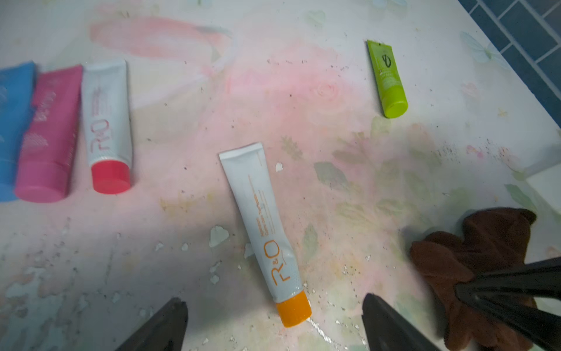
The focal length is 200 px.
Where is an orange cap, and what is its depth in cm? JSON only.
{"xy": [294, 310], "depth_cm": 16.9}
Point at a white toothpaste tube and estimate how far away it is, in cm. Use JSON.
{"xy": [263, 225], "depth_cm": 20.5}
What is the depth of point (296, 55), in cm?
29.8
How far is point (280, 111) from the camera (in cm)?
25.8
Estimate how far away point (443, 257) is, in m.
0.19
